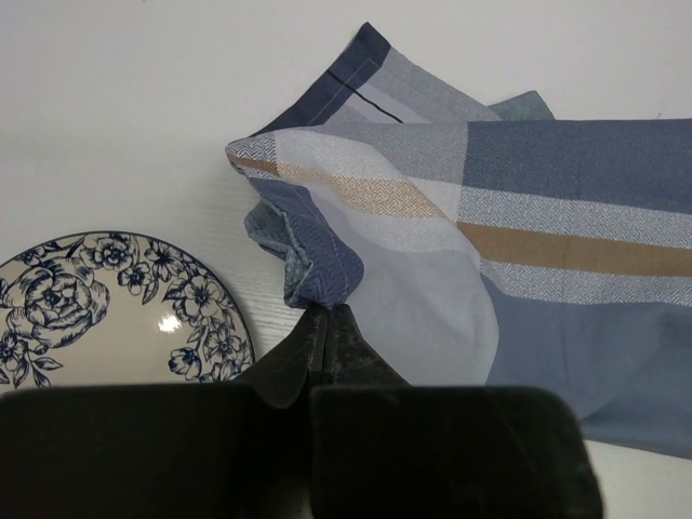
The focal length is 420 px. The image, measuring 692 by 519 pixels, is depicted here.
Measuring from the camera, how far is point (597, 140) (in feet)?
1.123

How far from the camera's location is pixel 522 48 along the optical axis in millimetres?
372

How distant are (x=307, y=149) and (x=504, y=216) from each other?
0.161m

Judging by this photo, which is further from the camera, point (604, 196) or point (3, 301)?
point (604, 196)

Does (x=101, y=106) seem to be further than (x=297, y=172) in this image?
Yes

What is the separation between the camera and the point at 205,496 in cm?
3.3

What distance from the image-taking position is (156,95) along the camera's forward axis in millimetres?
343

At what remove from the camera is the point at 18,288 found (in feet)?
0.964

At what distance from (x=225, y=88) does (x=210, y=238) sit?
12.9cm

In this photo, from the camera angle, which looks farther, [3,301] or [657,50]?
[657,50]

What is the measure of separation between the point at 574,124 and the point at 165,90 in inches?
13.27

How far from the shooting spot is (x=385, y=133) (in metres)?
0.340

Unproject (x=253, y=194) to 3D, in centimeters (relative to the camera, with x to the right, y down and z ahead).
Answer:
(-7.4, -5.6, 32.9)

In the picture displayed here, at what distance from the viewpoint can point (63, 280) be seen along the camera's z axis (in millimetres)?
300

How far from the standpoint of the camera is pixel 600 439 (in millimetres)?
302

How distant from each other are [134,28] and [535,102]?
1.136 ft

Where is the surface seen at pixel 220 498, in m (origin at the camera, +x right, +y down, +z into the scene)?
(-0.011, 0.020, 0.036)

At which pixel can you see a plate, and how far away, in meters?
(98,314), 0.300 meters
